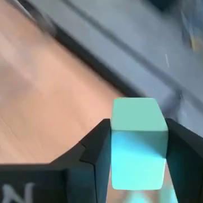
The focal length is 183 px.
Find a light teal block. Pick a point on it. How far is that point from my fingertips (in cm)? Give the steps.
Where the fingertips would meet: pixel (133, 130), depth ≈ 10.9 cm
Light teal block: pixel (140, 140), depth ≈ 9.4 cm
Ahead = object depth − fingertip depth = 9.4 − 10.9 = -1.5 cm
Right of the fingertips ≈ 0.2 cm
Down from the fingertips ≈ 0.2 cm
Straight-line distance = √(ahead² + right² + down²) = √((-1.5)² + 0.2² + 0.2²) = 1.5 cm
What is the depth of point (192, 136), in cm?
8.4
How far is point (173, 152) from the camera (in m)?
0.08
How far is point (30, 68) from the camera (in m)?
0.30
